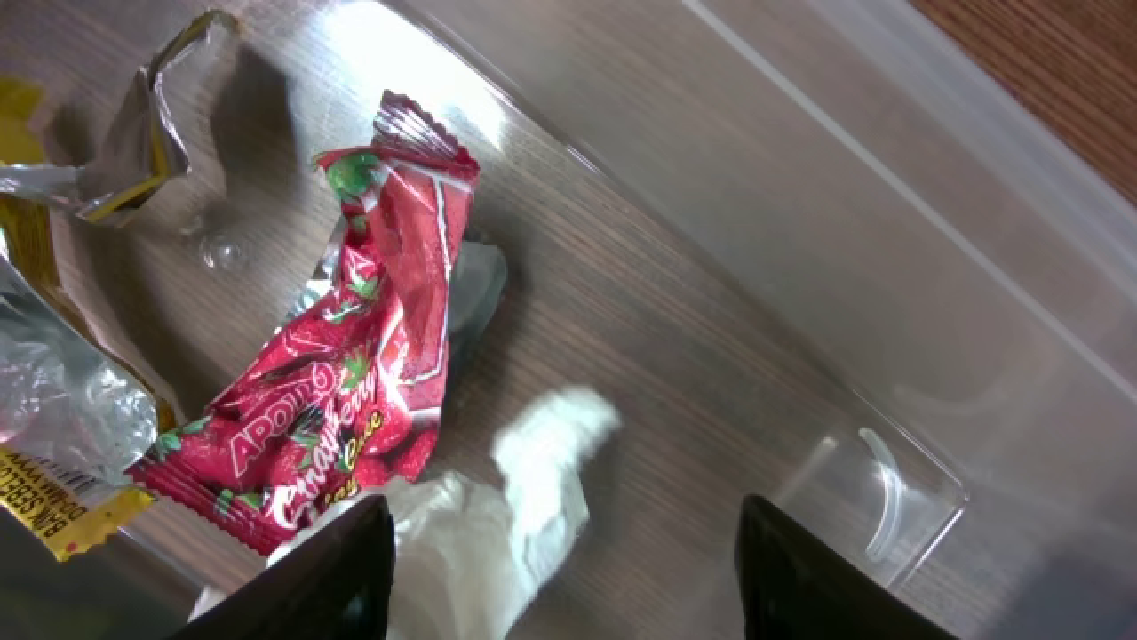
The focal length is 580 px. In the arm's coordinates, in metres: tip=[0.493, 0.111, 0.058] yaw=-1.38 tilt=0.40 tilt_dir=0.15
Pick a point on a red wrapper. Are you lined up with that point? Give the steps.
Red wrapper: pixel (317, 427)
Going straight down, the gripper lands at: (561, 429)
Offset right in the image ≈ -0.060 m
Offset up in the image ≈ 0.006 m
Image right, in the arm's axes = (cos(yaw), sin(yaw)) = (cos(-1.38), sin(-1.38)) = (0.190, -0.982)
Image up, in the arm's axes = (-sin(yaw), cos(yaw)) = (0.982, 0.190)
Move = offset right · image right + offset up · image up = -0.060 · (0.190, -0.982) + 0.006 · (0.982, 0.190) = (-0.006, 0.060) m
Goal = tip + move = (0.493, 0.111) + (-0.006, 0.060) = (0.487, 0.171) m
Length of the move = √((-0.006)² + 0.060²) = 0.060 m
Lined up (within 0.02 m)? 0.060 ≥ 0.02, so no
